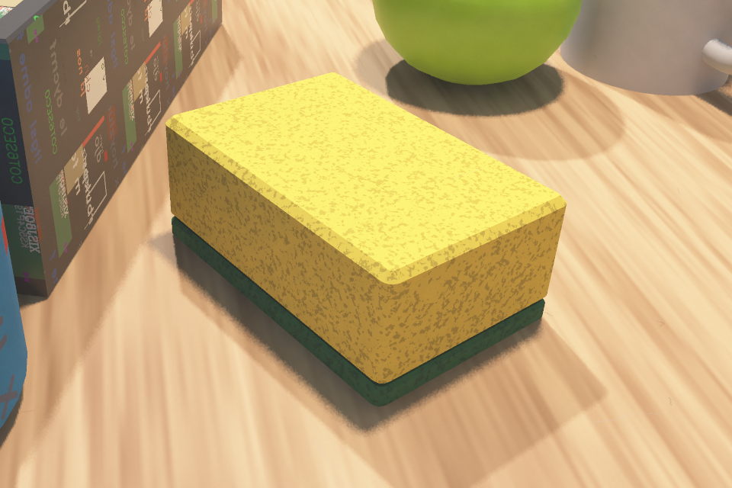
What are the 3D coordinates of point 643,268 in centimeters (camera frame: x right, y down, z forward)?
(8.0, 0.7, 26.4)

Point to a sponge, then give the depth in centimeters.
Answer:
[362, 229], 20.2 centimeters

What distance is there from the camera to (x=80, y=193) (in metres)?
0.249

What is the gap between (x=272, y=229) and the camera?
0.216 m

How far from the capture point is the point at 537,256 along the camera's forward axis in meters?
0.223

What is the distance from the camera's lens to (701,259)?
0.269 m

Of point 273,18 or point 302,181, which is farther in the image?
point 273,18

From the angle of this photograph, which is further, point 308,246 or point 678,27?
point 678,27

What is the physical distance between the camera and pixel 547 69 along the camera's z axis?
0.384 metres

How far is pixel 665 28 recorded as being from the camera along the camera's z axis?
13.96 inches

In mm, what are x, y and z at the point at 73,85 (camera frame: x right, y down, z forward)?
(-75, -41, 236)

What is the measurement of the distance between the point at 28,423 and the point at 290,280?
6.6 cm

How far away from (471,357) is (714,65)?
199 mm

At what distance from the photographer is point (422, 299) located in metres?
0.198

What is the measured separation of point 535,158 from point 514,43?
4.4 centimetres

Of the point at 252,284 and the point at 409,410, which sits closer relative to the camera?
the point at 409,410

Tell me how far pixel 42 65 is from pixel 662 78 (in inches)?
9.72

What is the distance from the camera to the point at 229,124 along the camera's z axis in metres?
0.240
